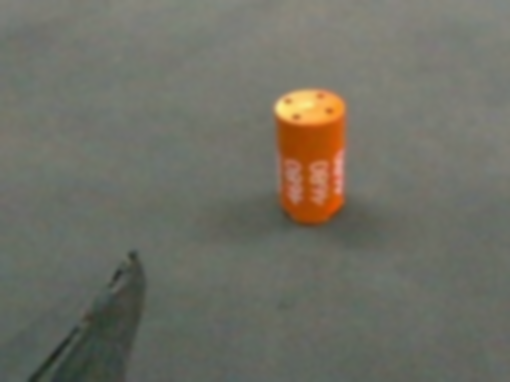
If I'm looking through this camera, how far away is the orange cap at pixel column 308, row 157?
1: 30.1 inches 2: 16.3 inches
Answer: 2
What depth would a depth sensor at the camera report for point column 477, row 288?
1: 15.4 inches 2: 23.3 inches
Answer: 1
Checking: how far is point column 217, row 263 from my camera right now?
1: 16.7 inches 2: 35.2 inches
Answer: 1
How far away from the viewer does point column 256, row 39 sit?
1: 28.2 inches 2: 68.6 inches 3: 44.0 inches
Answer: 1
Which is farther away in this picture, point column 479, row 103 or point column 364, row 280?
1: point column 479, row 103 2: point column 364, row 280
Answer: 1
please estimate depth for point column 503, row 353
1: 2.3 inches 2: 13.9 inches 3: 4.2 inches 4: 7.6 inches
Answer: 2
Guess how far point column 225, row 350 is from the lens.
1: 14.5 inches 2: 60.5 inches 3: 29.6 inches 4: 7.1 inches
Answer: 1
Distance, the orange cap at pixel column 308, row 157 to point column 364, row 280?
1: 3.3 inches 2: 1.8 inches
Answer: 1
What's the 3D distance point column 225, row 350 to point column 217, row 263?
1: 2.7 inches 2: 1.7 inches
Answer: 1
